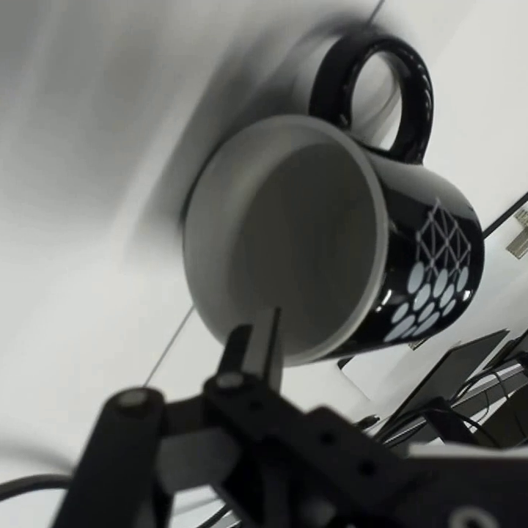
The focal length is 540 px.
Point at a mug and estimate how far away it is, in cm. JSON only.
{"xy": [334, 235], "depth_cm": 23.0}
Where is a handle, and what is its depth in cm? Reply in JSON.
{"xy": [360, 45], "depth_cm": 18.3}
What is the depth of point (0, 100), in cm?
14.0
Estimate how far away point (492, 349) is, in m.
0.918
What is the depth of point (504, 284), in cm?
66.3
